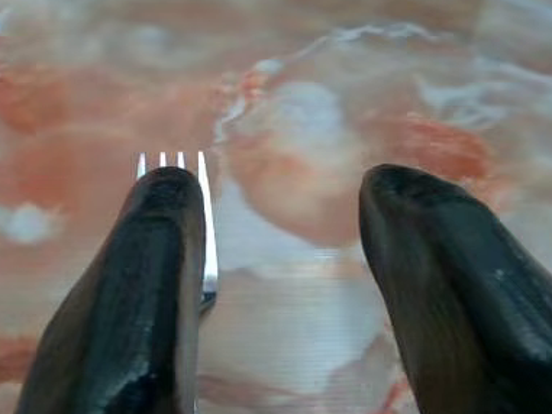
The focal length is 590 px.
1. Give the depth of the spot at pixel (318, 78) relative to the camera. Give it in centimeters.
26.2
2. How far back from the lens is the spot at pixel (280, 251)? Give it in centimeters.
17.9
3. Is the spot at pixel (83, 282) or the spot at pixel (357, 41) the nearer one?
spot at pixel (83, 282)
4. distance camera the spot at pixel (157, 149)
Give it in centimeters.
20.8
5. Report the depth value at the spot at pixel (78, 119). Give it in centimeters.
21.6
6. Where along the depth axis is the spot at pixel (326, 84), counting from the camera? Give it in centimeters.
25.8
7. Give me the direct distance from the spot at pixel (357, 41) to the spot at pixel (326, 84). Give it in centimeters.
5.4
